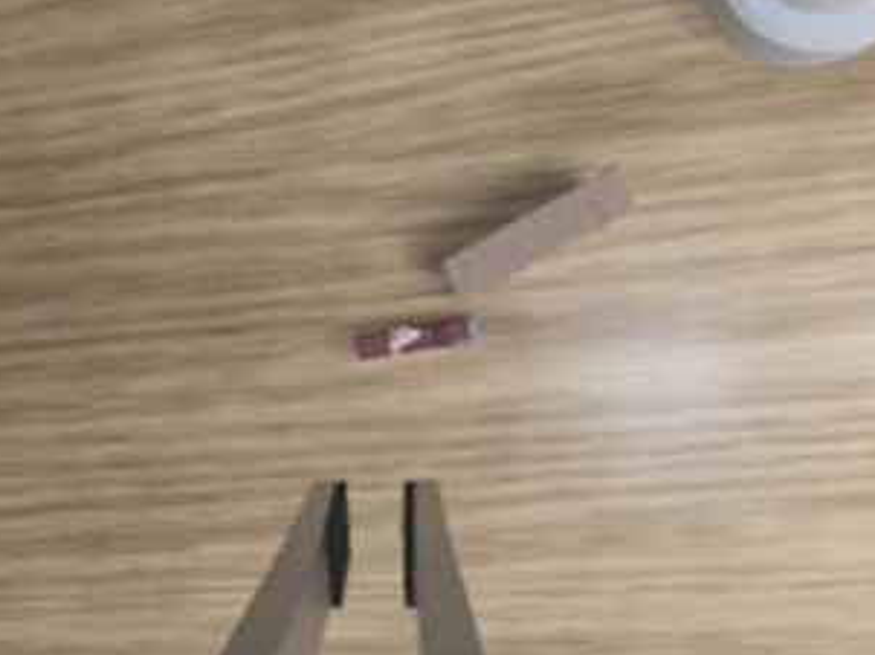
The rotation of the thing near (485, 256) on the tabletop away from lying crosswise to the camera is 28°.
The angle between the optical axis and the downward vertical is 6°.
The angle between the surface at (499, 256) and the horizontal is 0°.
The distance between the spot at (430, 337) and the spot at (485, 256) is 4.8 cm.
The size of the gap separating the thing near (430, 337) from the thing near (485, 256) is 0.9 cm.
